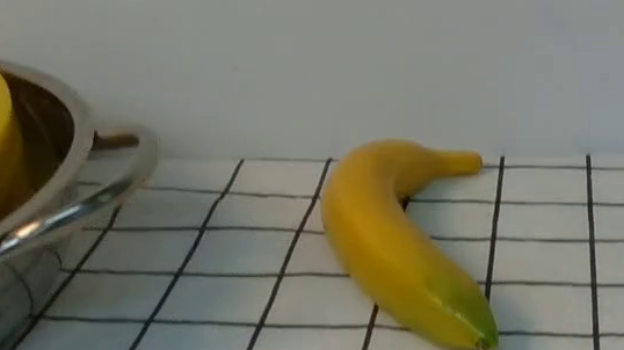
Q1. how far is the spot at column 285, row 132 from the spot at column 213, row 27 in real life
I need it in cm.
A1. about 6.7 centimetres

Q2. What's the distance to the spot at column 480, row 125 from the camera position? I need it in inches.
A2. about 22.8 inches

